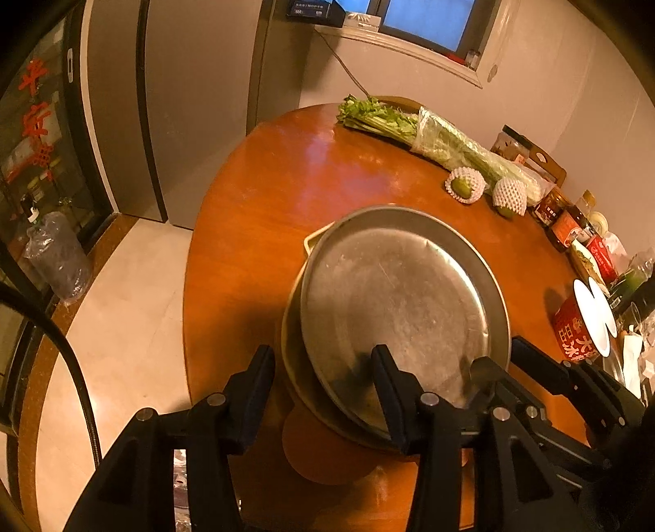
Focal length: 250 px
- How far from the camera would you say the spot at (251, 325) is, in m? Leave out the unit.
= 0.149
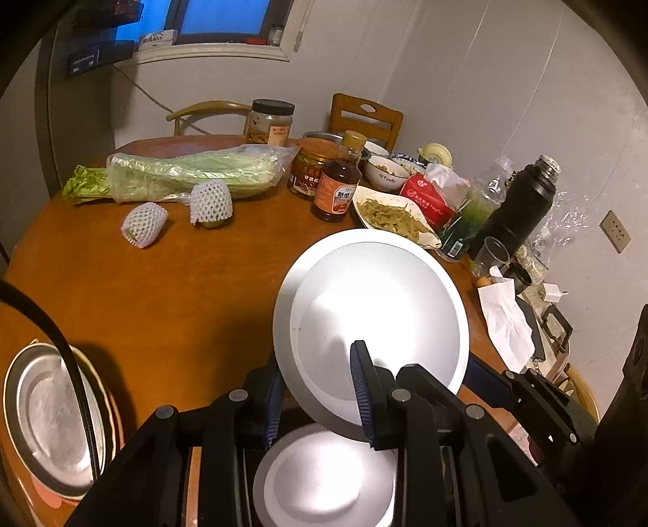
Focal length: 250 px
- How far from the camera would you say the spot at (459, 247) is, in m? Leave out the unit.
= 0.408
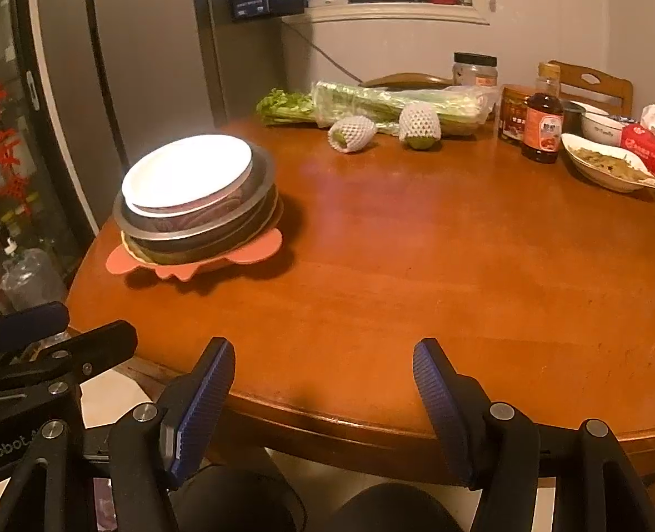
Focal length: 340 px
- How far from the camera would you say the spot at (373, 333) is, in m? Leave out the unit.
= 0.219
